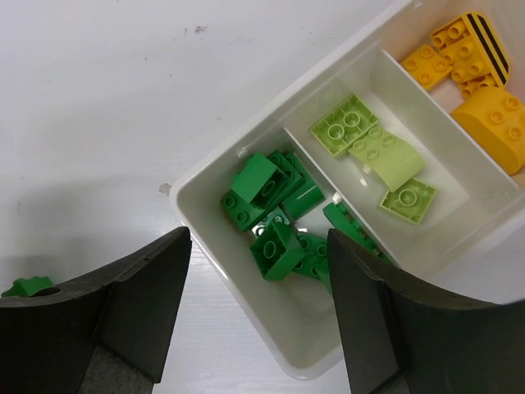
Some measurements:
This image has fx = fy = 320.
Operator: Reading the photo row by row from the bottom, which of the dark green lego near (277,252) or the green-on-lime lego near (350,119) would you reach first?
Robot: The dark green lego
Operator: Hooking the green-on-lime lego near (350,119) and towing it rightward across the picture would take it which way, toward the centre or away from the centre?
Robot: Away from the centre
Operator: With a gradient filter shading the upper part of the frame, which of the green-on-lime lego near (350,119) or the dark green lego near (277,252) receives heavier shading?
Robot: The green-on-lime lego
